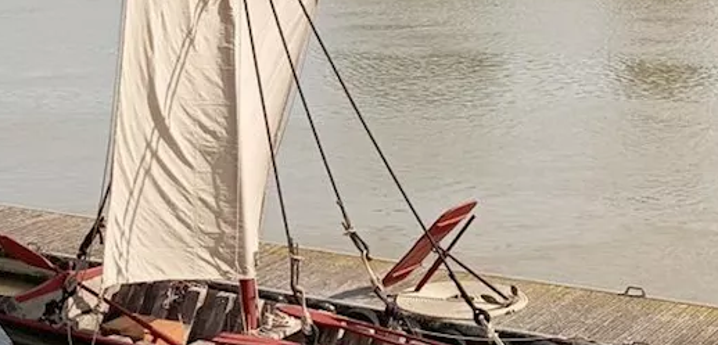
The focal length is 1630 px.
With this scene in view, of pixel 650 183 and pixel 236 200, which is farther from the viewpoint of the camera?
pixel 650 183

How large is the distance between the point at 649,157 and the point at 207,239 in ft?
28.3

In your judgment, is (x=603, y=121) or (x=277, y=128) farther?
(x=603, y=121)

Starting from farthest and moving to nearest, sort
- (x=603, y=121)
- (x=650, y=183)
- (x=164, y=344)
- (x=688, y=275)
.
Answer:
(x=603, y=121)
(x=650, y=183)
(x=688, y=275)
(x=164, y=344)

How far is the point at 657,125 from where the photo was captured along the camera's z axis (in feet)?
68.2

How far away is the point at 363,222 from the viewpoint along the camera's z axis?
1558 centimetres

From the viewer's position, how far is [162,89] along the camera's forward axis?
36.5 ft

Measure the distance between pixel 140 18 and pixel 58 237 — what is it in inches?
139

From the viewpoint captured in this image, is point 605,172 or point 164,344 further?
point 605,172

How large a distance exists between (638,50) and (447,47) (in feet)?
10.3

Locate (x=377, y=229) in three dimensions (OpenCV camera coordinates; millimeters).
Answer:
(168, 526, 15287)

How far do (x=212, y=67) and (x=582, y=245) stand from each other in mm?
4771

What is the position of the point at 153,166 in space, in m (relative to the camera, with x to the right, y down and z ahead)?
(-1.43, -0.04, 11.29)

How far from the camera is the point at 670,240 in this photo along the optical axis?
15039mm

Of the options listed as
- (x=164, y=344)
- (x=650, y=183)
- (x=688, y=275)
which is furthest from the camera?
(x=650, y=183)

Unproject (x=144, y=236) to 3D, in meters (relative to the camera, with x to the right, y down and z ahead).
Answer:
(-1.48, 0.45, 11.26)

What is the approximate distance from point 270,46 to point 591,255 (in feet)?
13.4

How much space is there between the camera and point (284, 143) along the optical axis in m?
19.3

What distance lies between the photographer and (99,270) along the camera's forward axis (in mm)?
11875

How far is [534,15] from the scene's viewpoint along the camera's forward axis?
32650 millimetres

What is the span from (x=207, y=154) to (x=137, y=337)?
136cm

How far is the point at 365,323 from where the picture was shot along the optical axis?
37.5ft

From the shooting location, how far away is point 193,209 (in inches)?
445
